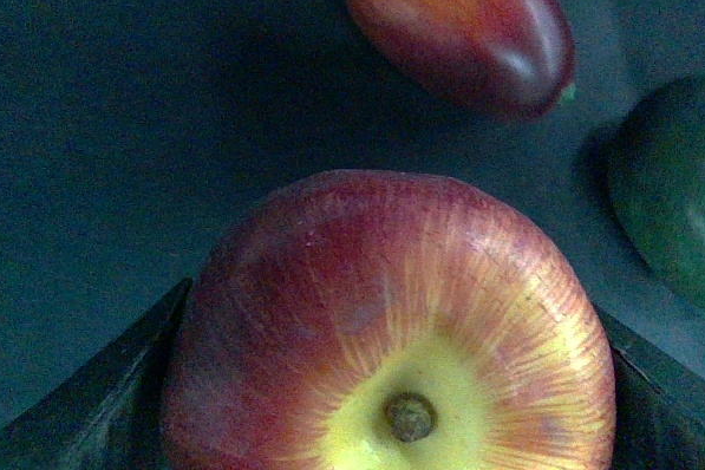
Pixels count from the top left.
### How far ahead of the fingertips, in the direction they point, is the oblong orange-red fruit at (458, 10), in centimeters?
11.2

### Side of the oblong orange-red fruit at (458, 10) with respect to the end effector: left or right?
right

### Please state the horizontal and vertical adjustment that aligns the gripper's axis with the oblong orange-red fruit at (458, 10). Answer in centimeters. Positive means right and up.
[3.9, 4.1]

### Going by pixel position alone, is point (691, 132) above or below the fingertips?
Above.

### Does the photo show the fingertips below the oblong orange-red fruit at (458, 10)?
Yep.

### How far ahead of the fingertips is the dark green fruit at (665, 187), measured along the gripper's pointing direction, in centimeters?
7.9

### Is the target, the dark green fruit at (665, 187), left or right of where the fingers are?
right

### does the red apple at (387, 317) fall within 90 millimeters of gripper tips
Yep.

